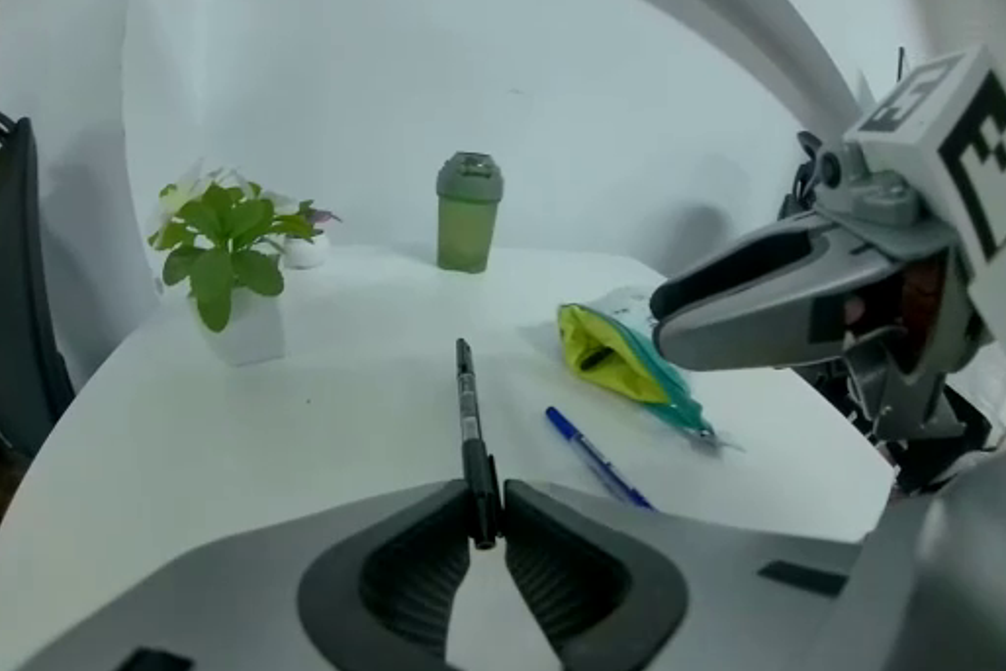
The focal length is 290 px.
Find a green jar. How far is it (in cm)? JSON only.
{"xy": [472, 184], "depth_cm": 32.9}
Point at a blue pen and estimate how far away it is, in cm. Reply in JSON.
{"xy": [597, 464], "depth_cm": 16.3}
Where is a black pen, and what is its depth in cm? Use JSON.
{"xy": [480, 533], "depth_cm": 9.7}
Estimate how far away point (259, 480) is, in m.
0.129
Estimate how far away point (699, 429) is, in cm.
19.2
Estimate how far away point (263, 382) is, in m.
0.189
